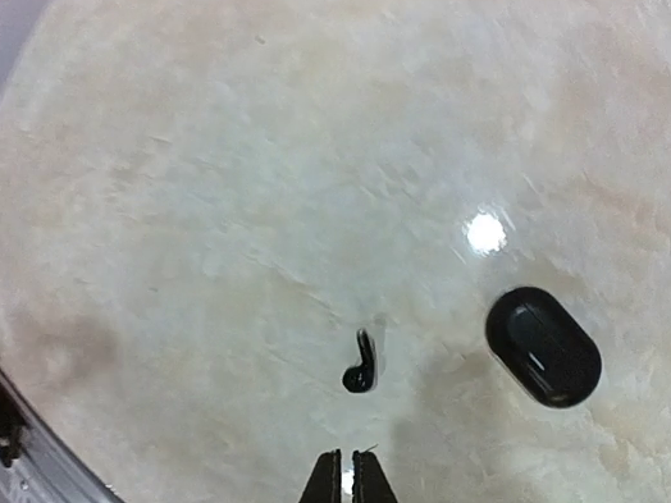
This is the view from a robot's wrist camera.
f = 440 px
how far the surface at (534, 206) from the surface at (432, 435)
The 3D distance between the surface at (534, 206) and the surface at (432, 435) comes to 0.132m.
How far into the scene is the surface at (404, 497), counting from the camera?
The distance between the lens and the surface at (404, 497) is 0.212m.
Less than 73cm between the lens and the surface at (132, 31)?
yes
